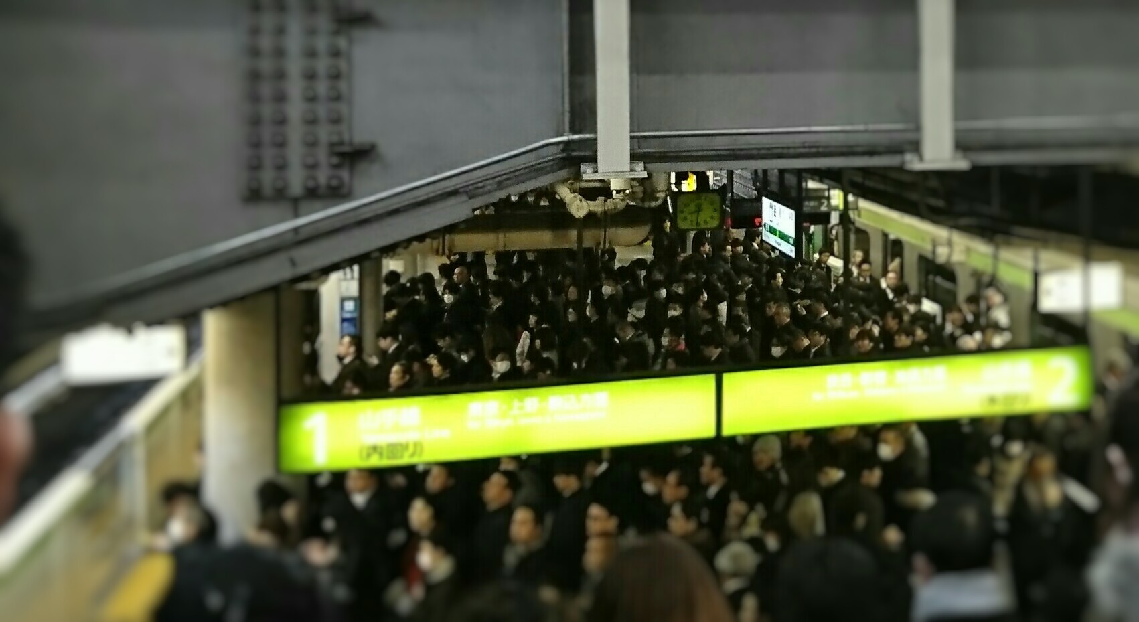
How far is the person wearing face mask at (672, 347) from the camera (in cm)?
792.8
